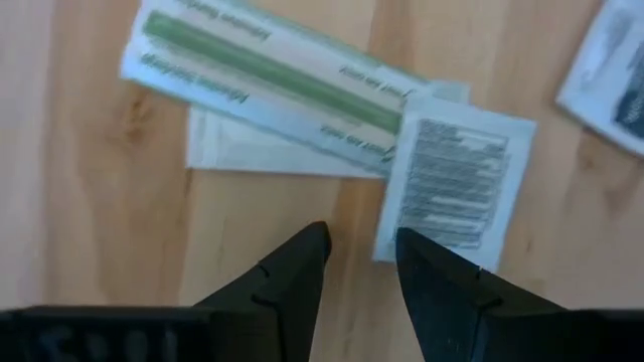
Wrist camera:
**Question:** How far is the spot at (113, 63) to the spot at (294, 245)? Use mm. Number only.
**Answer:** 63

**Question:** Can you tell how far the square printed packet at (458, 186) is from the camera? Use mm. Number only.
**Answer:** 97

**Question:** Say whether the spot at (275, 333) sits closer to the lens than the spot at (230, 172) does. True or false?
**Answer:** True.

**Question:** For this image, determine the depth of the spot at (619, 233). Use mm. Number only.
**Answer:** 106

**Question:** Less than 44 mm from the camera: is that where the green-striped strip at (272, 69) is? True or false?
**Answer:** False.

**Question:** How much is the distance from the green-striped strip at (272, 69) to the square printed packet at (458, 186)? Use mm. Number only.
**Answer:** 62

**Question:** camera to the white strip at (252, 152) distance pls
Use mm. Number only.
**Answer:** 84

